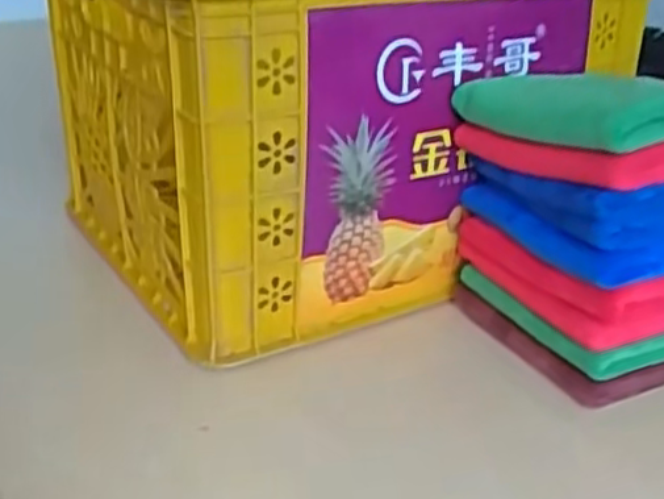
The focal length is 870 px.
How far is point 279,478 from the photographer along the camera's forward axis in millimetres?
671

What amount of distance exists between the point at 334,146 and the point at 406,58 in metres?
0.095

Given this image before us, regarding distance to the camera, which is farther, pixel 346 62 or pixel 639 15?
pixel 639 15

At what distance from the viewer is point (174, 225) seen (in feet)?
2.282

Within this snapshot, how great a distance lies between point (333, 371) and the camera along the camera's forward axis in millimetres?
724

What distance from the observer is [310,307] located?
731mm

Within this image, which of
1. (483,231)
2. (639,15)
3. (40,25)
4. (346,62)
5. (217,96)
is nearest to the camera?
(217,96)

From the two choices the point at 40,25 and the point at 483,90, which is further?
the point at 40,25

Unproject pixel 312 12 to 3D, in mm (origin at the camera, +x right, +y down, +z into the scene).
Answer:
(-15, -178, 645)

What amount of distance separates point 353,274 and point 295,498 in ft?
0.623

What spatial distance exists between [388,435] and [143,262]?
0.923 feet

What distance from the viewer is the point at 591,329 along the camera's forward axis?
0.643 metres

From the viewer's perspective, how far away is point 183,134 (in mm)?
644

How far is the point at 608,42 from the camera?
0.858 meters

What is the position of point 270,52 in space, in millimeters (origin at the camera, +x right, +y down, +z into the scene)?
(-45, -143, 627)

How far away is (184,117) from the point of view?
2.084 ft

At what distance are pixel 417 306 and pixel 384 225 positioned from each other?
10.2cm

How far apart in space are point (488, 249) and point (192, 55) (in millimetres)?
307

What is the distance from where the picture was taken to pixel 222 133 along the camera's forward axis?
62.3 cm

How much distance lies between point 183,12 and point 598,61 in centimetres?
46.0

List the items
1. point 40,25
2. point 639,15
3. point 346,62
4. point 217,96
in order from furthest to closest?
point 40,25 → point 639,15 → point 346,62 → point 217,96

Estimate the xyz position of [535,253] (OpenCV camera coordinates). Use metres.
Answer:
(0.162, 0.003, 0.687)

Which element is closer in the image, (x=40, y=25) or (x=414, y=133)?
(x=414, y=133)
